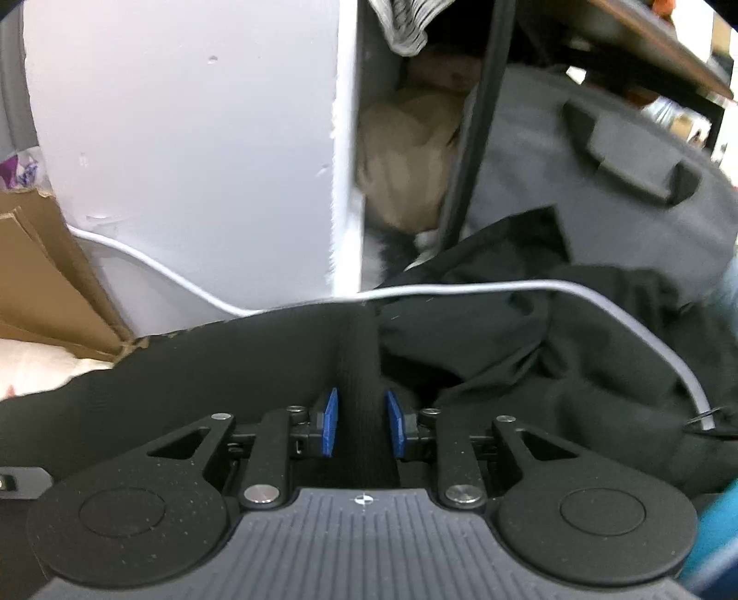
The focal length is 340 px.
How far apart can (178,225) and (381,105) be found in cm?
38.2

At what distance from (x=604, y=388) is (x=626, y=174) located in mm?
231

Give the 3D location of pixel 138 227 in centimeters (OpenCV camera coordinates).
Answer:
(-16.4, -6.1, 20.2)

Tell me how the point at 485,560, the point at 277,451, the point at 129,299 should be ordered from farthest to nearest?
the point at 129,299 > the point at 277,451 > the point at 485,560

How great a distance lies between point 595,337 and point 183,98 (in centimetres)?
33.9

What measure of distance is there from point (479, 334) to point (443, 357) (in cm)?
3.3

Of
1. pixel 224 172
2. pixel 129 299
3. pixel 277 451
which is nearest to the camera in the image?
pixel 277 451

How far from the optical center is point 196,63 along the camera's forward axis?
13.3 centimetres

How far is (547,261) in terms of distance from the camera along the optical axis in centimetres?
32.9

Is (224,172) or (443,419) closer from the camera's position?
(443,419)

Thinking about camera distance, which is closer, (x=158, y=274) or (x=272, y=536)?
(x=272, y=536)

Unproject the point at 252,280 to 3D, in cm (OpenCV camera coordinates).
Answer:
(-8.3, -2.3, 24.0)

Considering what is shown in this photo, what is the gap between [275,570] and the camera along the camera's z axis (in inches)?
1.53

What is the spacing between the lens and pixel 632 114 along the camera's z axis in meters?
0.248

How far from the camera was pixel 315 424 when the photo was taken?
0.304 feet

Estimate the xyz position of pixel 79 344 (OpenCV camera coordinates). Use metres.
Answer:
(-0.314, 0.034, 0.275)

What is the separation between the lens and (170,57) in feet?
0.417

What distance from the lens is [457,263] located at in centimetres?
34.3

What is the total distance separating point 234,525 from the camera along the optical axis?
48 mm

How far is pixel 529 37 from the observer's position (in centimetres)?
30.8

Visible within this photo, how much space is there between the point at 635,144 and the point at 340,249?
338mm

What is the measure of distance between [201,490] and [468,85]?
0.564 metres

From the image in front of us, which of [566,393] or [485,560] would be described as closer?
[485,560]
